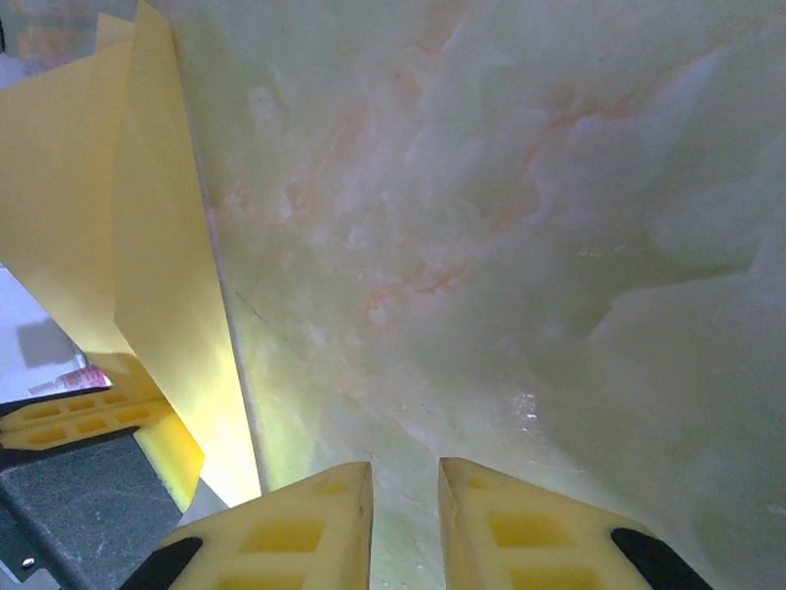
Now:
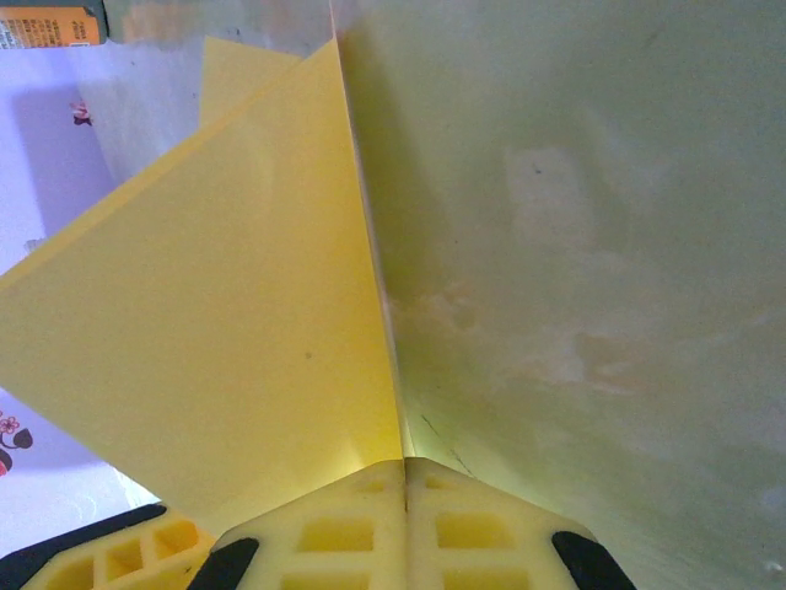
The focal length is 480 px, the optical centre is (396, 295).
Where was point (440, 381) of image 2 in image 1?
[240, 256]
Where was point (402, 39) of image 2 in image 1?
[201, 38]
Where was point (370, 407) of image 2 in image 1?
[198, 286]
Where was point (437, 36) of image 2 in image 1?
[215, 34]
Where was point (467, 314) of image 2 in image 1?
[245, 198]
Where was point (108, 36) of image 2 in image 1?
[4, 50]
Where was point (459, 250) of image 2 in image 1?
[237, 157]
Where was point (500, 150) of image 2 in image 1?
[245, 91]
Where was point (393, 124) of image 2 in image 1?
[201, 88]
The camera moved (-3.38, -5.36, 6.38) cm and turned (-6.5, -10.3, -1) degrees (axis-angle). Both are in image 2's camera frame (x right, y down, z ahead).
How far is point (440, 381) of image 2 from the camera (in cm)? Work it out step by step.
Match in image 1: (240, 256)
Lens distortion: small
With the camera's turn undone = (240, 256) rotated by (6.5, 10.3, 1) degrees = (331, 201)
Parallax in y = 201 - 381 = -180 px
Pixels from centre = 201 - 295 = -94 px
Depth = (focal length · move down - pixels from centre · move ahead) / parallax = (480 · (-5.36) - (-94) · 6.38) / (-180) = (-2572.8 - (-599.72)) / (-180) = -1973.08 / (-180) = 11.0 cm
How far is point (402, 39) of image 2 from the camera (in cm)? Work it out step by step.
Match in image 1: (201, 38)
Lens distortion: small
With the camera's turn undone = (201, 38) rotated by (6.5, 10.3, 1) degrees = (291, -23)
Parallax in x = 291 - 402 = -111 px
Pixels from centre = 291 - 396 = -105 px
Depth = (focal length · move right - pixels from centre · move ahead) / parallax = (480 · (-3.38) - (-105) · 6.38) / (-111) = (-1622.4 - (-669.9)) / (-111) = -952.5 / (-111) = 8.6 cm
